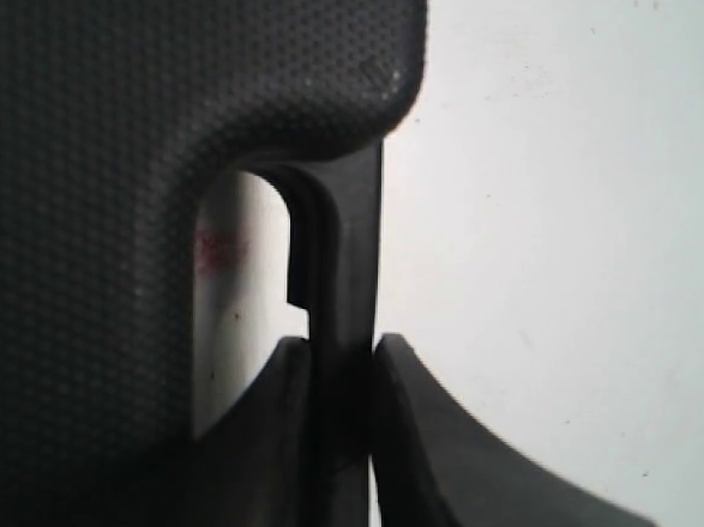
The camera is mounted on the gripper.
<question>If you stretched a string from the spot at (x=1, y=393) straight to the spot at (x=609, y=232), how long would it be?</question>
<answer>~19.8 centimeters</answer>
<question>How far back from the lens is the spot at (x=578, y=46)?</question>
<answer>19.7 centimeters or so.</answer>
<question>Can you tell if the spot at (x=609, y=232) is closer to the camera than the spot at (x=384, y=326)?</question>
<answer>No.</answer>
<question>I want to know how far the spot at (x=380, y=435) is from the camera.</question>
<answer>Its depth is about 10.5 centimeters.</answer>
